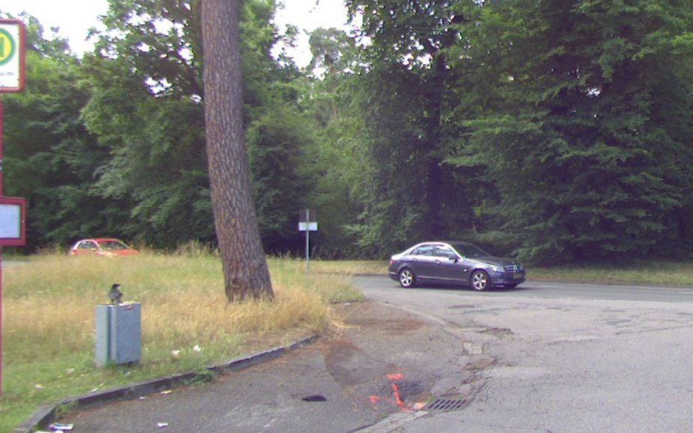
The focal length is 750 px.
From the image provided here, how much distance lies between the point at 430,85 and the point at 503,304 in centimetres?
1816

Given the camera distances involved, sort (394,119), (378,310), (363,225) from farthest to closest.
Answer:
1. (363,225)
2. (394,119)
3. (378,310)

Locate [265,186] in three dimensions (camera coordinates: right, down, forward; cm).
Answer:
(-414, -154, 4107)

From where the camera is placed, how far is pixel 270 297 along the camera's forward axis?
14.0 meters

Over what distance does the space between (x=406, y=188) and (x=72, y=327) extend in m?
24.8

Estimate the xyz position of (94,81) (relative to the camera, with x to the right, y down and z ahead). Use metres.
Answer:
(-14.51, -7.64, 47.00)

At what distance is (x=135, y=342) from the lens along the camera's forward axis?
1011cm

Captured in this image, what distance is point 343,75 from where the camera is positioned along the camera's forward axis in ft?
106

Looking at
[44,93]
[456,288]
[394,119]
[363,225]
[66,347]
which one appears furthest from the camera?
[44,93]

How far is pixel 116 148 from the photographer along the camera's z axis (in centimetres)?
4749

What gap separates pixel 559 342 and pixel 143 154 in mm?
38724

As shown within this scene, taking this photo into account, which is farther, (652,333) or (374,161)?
(374,161)

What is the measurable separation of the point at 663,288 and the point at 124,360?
17.0m

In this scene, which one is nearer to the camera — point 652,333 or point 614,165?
point 652,333

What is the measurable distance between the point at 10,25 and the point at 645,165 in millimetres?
24344

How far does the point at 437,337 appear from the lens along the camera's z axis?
488 inches

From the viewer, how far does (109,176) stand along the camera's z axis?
161 ft

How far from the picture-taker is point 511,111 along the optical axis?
2812cm

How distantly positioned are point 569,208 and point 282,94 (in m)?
28.5

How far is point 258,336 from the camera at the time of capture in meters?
11.2

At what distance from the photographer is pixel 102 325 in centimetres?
838

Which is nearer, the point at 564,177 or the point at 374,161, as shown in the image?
the point at 564,177

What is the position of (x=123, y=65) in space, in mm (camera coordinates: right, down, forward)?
(-12802, -8528, 46675)
